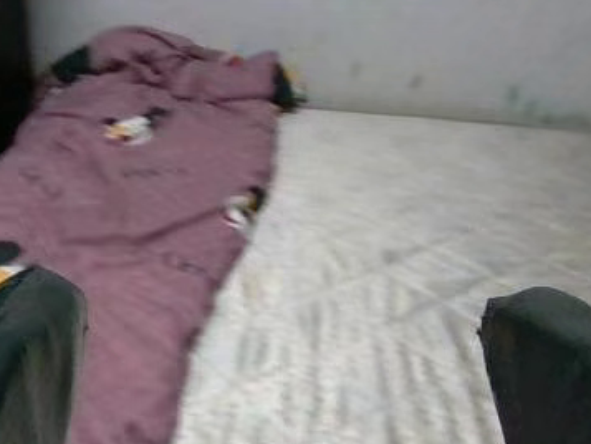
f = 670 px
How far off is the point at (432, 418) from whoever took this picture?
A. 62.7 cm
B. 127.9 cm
A.
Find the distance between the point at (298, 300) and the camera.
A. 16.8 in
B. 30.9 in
B.
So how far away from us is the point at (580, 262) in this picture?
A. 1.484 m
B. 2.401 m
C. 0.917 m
C.
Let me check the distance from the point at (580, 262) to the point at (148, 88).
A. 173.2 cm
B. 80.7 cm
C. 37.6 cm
B.
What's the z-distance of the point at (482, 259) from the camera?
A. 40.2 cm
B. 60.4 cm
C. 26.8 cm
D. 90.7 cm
D.
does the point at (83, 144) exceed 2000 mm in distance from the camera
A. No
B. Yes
A.
